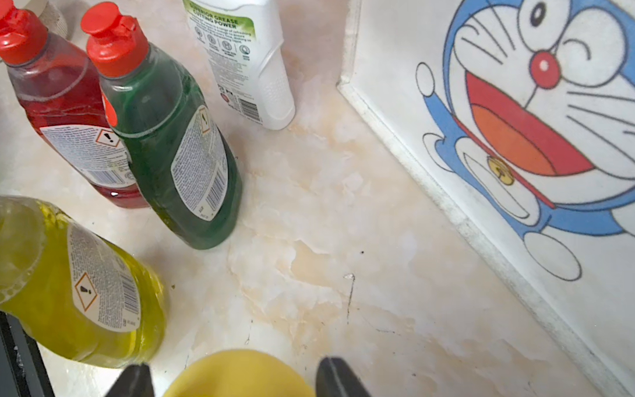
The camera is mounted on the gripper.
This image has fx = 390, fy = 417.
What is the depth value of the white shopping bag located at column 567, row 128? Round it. 21 cm
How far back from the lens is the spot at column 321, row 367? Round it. 10 cm
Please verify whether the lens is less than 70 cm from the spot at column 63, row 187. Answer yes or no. yes
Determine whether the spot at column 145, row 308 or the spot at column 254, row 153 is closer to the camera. the spot at column 145, row 308
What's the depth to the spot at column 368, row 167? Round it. 37 cm
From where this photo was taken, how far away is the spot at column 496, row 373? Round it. 30 cm
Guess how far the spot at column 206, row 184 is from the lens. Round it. 28 cm
